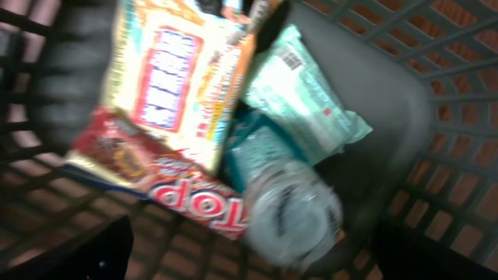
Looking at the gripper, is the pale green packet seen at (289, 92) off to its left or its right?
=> Right
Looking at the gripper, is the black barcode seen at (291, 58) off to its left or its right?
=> Right
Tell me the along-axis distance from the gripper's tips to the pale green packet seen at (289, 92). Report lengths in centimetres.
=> 15.1 centimetres
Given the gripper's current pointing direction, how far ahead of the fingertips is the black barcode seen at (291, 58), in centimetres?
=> 16.3 centimetres
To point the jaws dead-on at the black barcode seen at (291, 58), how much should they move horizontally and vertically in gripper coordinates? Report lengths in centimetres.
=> Right: 3.7 centimetres, up: 3.9 centimetres
